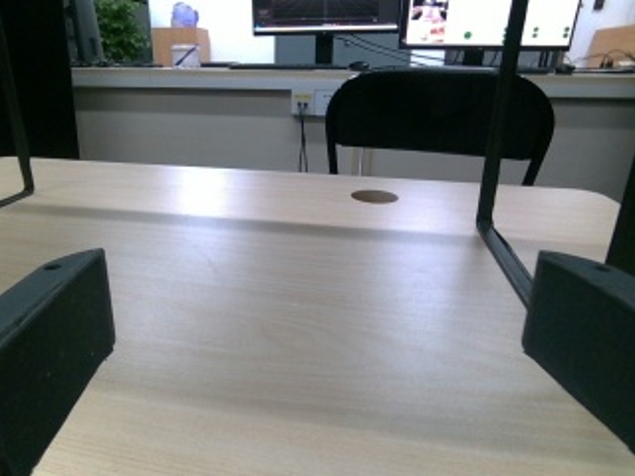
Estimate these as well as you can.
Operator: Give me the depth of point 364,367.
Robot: 8.3 in.
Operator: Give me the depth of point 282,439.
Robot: 6.6 in.
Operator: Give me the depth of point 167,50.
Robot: 168.0 in.
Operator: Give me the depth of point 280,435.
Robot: 6.6 in.
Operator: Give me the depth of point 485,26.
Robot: 63.6 in.
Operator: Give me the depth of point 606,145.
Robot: 57.8 in.
